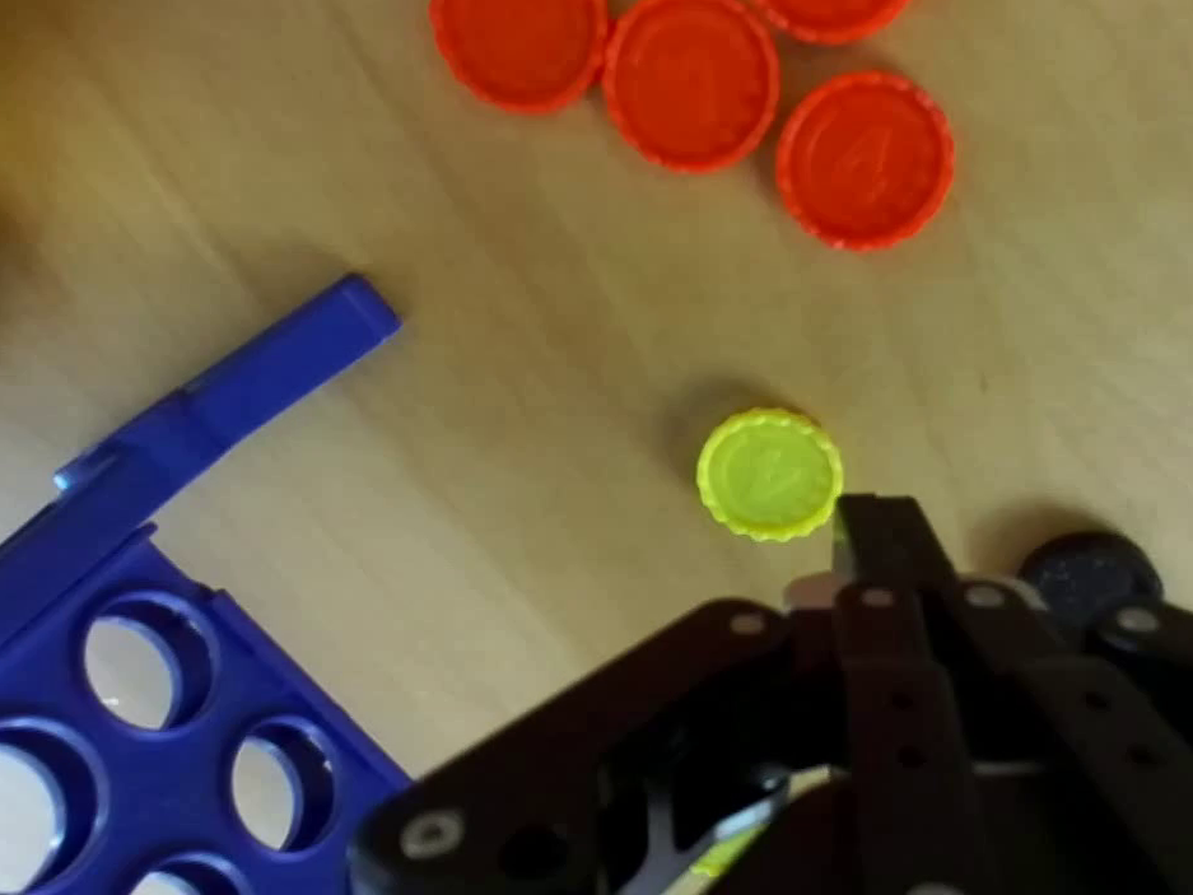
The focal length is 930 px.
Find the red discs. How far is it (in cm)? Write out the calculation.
Pixel: (694, 82)
Edge pixels: (601, 78), (779, 78)
Size in the image = 779 - 601 = 178 px
Real size ~ 3.2 cm
Distance = focal length * real size / size in the image = 930 * 3.2 / 178 = 16.7 cm
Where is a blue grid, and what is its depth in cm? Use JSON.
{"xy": [148, 775], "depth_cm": 16.0}
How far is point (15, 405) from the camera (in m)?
0.229
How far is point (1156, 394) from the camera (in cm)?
18.9
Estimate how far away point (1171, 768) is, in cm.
8.7
